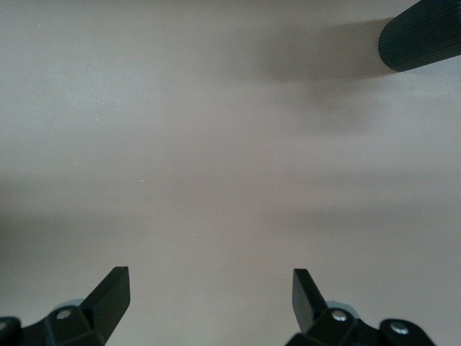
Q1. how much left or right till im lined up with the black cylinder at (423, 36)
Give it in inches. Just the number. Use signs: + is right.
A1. +10.8

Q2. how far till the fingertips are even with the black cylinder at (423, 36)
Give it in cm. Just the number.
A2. 24.0

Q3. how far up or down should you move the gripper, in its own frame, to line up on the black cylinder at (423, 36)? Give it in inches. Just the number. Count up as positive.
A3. +8.7

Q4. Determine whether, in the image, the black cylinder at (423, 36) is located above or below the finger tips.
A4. above

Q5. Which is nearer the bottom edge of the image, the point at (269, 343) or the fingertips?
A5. the point at (269, 343)

